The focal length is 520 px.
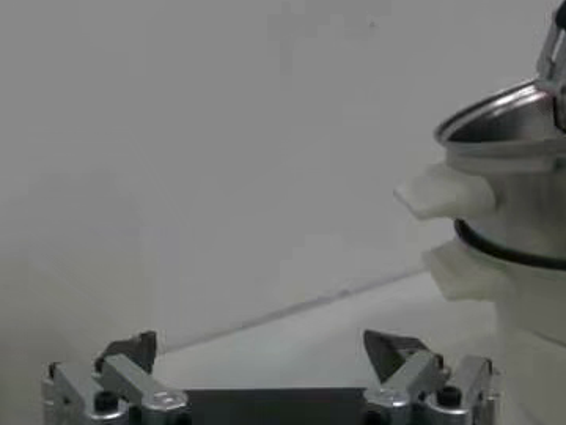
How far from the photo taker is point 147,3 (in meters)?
0.615

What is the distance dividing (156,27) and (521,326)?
0.509 metres

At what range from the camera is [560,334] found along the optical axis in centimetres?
31.4

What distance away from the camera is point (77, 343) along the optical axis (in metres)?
0.713

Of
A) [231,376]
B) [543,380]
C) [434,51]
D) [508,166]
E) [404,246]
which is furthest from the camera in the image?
[404,246]

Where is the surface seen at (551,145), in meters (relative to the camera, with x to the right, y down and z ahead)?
(0.132, -0.033, 0.272)

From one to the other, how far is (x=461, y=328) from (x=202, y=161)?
0.360 m

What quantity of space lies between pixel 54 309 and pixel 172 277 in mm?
175

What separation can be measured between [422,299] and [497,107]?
0.272 metres

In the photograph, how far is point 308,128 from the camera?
667 millimetres

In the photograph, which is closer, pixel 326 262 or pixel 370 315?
pixel 370 315

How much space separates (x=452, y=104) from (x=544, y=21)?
141 millimetres

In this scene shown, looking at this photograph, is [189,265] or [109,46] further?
[189,265]

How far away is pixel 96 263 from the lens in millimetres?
686

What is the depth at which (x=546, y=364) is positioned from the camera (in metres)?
0.334

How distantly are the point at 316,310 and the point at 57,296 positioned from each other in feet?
1.178

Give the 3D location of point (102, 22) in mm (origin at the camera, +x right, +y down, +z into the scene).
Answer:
(-220, -230, 614)

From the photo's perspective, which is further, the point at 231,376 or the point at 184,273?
the point at 184,273

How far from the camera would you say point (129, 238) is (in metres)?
0.681

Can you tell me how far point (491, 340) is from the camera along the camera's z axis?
51.4cm

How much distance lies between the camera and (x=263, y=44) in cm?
63.8

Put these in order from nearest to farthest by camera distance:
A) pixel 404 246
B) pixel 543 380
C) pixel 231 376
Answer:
pixel 543 380 → pixel 231 376 → pixel 404 246

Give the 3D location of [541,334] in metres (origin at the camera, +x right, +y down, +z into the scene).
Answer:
(0.156, 0.074, 0.329)
